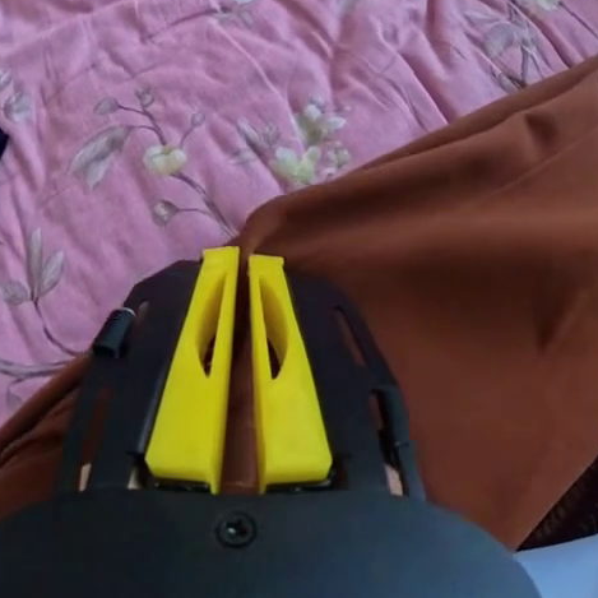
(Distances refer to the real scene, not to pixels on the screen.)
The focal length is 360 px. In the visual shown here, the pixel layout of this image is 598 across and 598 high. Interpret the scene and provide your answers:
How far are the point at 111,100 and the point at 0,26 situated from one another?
0.752 feet

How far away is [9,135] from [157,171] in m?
0.16

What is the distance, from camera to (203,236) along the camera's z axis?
229 mm

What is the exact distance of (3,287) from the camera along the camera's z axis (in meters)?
0.22

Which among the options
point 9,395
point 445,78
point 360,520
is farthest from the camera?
point 445,78

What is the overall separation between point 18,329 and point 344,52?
1.146 feet

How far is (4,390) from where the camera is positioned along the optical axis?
0.685 feet

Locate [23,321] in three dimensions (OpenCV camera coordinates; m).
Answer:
(-0.204, 0.024, 0.219)

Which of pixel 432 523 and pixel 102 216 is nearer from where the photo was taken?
pixel 432 523

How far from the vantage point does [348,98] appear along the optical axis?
0.25 metres

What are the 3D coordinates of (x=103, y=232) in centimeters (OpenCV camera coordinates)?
(-13.8, -4.5, 22.7)

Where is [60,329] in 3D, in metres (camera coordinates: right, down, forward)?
(-0.167, 0.026, 0.220)

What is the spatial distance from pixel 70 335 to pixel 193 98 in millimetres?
203

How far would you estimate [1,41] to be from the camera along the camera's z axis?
23.1cm

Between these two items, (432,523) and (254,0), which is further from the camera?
(254,0)

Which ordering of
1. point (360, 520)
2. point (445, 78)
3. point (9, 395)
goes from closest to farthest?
point (360, 520)
point (9, 395)
point (445, 78)

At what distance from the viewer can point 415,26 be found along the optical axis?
27.0 cm

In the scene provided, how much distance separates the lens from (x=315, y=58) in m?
0.26

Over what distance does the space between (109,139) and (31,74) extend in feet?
0.45

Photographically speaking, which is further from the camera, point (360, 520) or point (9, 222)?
point (9, 222)

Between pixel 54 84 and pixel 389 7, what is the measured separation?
330mm

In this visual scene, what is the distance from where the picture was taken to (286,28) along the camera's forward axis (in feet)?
0.86

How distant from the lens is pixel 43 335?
0.717 feet
